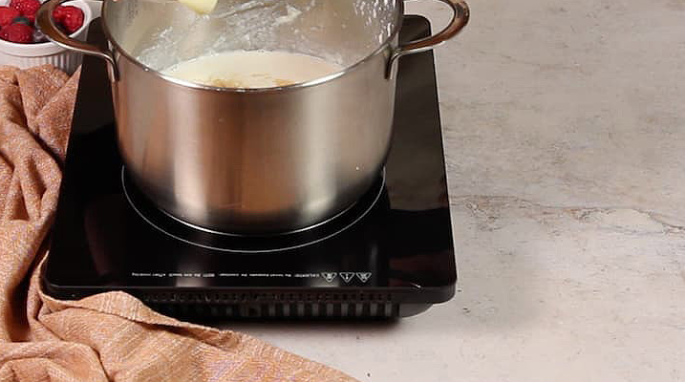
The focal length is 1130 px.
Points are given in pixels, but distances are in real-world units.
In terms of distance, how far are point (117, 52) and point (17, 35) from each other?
35cm

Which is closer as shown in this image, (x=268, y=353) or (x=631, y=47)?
(x=268, y=353)

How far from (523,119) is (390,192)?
0.26 meters

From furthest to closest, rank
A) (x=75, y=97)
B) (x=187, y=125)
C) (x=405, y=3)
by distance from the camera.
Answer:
(x=405, y=3) → (x=75, y=97) → (x=187, y=125)

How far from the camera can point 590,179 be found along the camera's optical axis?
3.72 feet

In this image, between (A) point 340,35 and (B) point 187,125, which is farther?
(A) point 340,35

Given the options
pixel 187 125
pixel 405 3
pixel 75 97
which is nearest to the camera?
pixel 187 125

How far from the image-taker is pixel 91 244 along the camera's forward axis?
3.08ft

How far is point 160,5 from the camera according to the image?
3.58ft

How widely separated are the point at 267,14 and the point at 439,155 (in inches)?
9.4

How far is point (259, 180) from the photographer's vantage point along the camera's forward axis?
0.90 m

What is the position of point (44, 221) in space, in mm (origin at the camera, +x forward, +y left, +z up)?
(979, 263, -27)

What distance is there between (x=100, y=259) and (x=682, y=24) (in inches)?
30.9

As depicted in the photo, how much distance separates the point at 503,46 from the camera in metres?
1.31

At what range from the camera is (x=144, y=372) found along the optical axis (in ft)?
2.86

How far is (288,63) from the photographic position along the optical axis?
1.13m

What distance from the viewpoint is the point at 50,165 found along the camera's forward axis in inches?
41.5

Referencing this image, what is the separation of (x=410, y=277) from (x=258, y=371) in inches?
5.6

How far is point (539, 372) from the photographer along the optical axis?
36.7 inches

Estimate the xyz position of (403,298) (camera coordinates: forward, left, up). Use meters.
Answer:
(0.91, -0.05, -0.09)

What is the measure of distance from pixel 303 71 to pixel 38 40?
12.1 inches

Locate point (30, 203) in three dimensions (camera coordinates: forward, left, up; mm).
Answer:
(1009, 284, -12)
